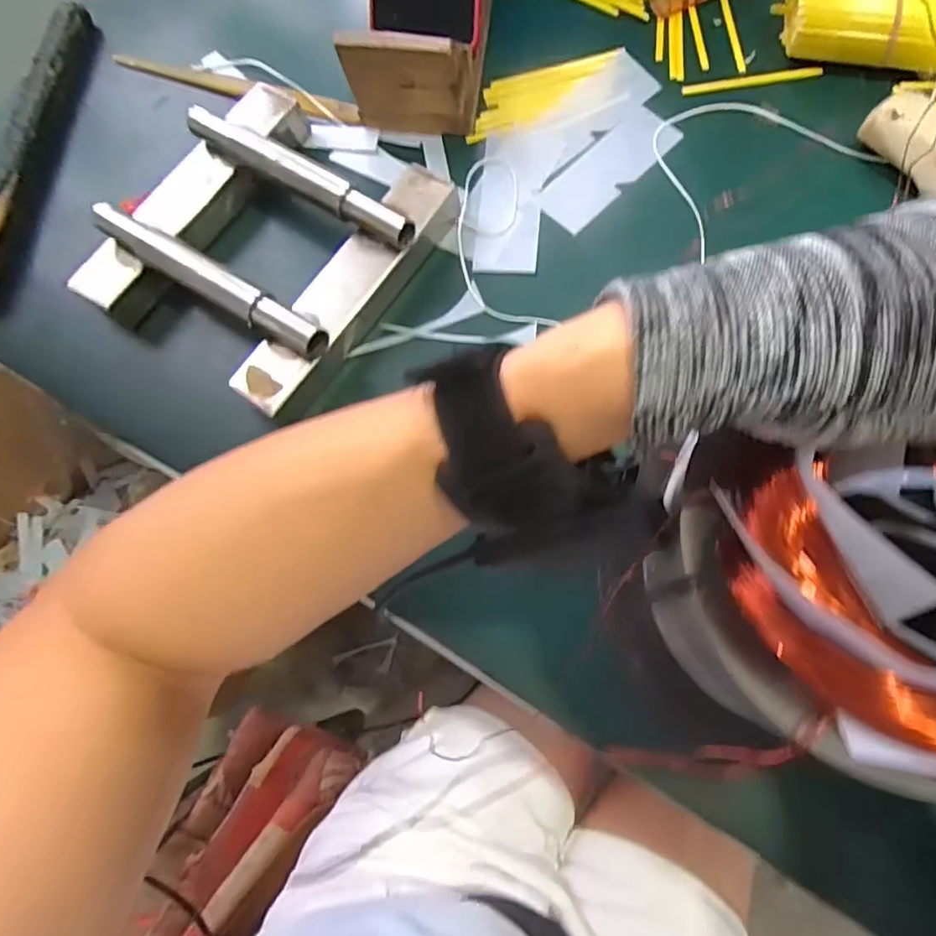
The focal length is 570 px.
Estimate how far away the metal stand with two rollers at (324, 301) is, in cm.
38.1
